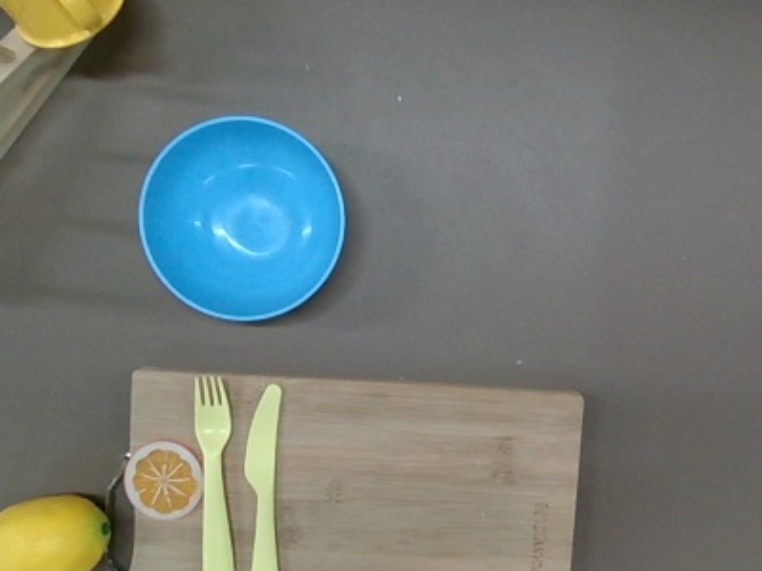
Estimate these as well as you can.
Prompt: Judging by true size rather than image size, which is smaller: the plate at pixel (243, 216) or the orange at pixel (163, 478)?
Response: orange

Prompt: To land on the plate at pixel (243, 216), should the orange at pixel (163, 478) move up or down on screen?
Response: up

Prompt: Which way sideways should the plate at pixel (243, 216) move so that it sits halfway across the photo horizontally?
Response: right

